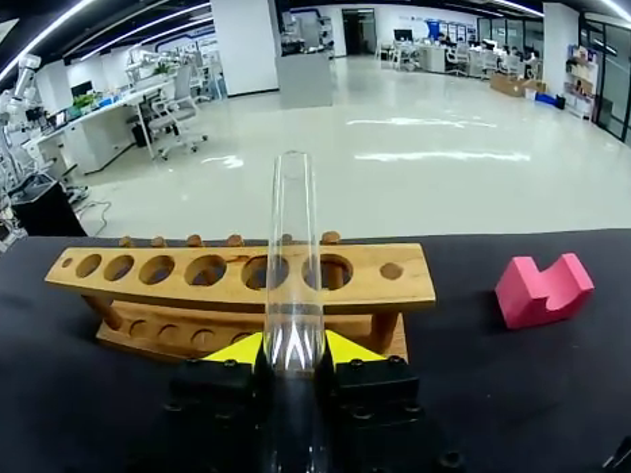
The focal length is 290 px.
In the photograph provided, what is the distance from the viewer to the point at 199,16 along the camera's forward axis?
163.11 inches

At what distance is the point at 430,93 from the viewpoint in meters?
3.697

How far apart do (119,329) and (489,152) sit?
2.919 meters

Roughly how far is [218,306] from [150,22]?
673.6cm

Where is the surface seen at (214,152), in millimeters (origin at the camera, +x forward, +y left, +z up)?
(2612, 995, 835)

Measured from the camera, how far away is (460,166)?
82.12 inches

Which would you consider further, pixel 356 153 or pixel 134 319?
pixel 356 153

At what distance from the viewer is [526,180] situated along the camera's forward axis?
74.92 inches

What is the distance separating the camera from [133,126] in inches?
119.90

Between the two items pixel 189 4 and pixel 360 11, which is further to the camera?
pixel 360 11

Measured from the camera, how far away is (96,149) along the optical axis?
8.672 feet

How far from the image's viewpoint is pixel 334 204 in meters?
1.789

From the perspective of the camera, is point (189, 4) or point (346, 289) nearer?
point (346, 289)

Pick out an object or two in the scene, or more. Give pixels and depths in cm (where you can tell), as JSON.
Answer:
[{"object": "wooden rack", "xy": [242, 279], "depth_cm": 12.8}, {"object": "clear glass test tube", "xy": [291, 281]}, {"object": "pink notched block", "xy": [543, 291], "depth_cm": 15.2}]

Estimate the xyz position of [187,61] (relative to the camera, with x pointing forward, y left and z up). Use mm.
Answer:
(3639, 2043, 2830)

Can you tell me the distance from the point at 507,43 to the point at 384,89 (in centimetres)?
398.1

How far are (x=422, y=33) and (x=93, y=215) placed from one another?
6.817 metres

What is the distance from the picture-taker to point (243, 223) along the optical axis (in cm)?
168.6
